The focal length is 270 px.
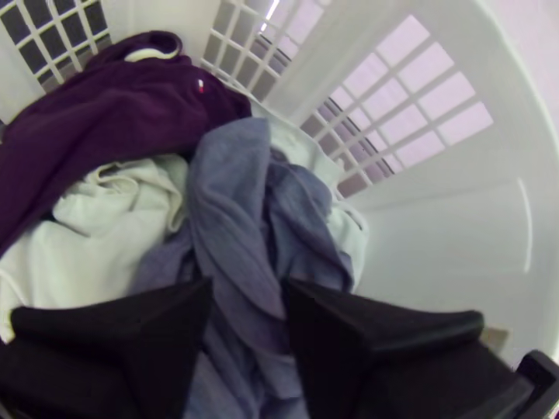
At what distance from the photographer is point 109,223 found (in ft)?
0.451

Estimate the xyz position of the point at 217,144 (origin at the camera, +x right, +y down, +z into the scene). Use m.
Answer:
(-0.041, -0.043, 0.171)

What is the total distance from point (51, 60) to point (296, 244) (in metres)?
0.252

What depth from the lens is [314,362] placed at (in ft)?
0.248

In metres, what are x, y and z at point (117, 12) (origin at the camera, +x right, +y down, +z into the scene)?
(-0.133, -0.175, 0.154)

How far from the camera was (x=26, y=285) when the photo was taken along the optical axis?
10.4cm

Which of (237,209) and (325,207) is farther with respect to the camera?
(325,207)

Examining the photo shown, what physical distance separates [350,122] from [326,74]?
40 millimetres

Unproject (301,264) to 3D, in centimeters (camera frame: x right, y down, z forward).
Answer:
(1.4, 3.5, 16.8)

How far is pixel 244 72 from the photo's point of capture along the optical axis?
0.717 feet

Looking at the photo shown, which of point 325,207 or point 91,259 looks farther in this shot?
point 325,207

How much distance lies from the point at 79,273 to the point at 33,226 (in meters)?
0.057

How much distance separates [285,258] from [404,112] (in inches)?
4.90

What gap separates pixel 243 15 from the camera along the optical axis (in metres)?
0.168

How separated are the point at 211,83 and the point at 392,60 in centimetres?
15.7

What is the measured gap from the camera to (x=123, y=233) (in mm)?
140

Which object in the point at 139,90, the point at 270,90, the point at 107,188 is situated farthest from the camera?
the point at 270,90

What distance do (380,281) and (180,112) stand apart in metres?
0.211

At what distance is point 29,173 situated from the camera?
0.113 m

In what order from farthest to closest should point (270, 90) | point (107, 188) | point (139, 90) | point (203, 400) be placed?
point (270, 90)
point (139, 90)
point (107, 188)
point (203, 400)

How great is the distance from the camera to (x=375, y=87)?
158mm

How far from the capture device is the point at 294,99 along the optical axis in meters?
0.211

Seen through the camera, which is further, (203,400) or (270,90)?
(270,90)
